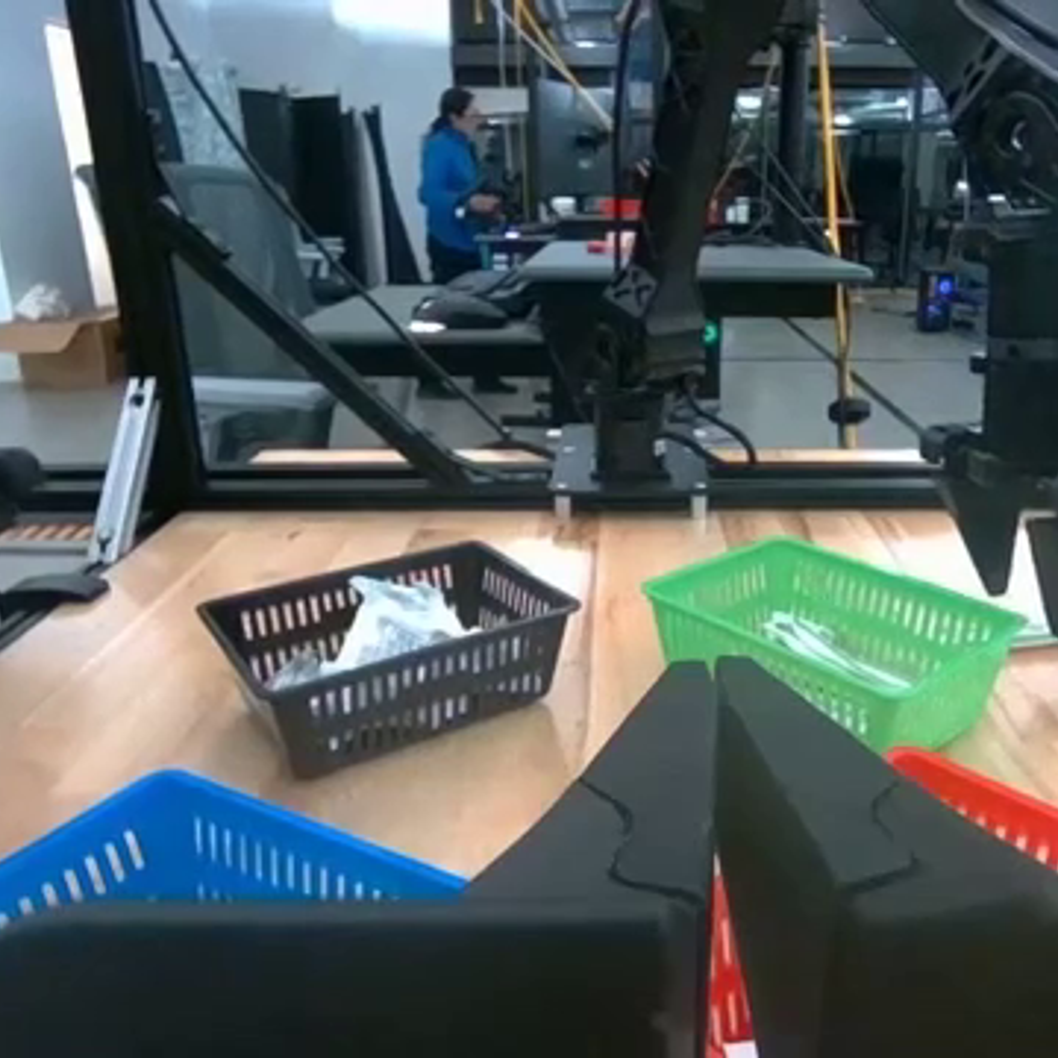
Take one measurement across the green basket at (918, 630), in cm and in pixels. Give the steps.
True size ≈ 17.0 cm
Edge pixels: (653, 580), (989, 697)
Size in pixels = √((989 − 653)² + (697 − 580)²) = 356 px
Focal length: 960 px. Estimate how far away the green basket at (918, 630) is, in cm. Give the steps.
Depth = focal length × true size / size in pixels = 960 × 17.0 / 356 = 45.8 cm
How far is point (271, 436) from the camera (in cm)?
133.1
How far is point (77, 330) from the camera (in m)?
3.800
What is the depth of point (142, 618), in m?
0.574
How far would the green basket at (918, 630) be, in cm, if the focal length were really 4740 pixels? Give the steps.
Depth = focal length × true size / size in pixels = 4740 × 17.0 / 356 = 226.3 cm
